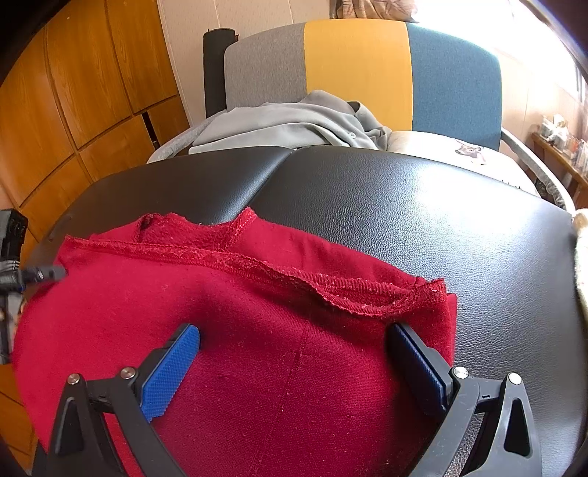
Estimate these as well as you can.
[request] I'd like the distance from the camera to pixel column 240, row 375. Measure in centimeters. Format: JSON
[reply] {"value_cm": 9.9}
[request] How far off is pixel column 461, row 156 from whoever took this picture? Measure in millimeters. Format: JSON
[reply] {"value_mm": 427}
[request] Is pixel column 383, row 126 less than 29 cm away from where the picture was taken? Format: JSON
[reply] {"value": false}
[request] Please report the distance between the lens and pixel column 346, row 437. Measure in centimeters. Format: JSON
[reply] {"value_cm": 7.3}
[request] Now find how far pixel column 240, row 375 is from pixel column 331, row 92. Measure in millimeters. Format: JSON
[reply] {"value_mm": 873}
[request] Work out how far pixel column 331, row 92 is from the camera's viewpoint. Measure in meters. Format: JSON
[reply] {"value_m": 0.654}
